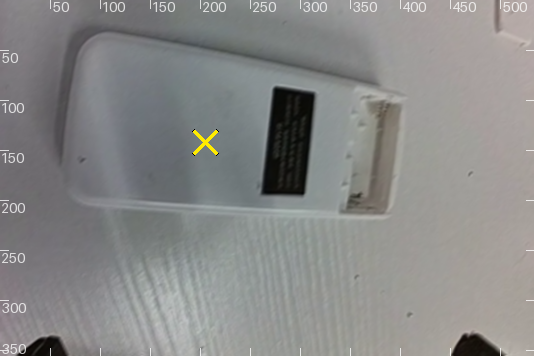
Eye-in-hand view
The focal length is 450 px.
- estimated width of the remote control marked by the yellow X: 5.2 centimeters
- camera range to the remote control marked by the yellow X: 14.3 centimeters
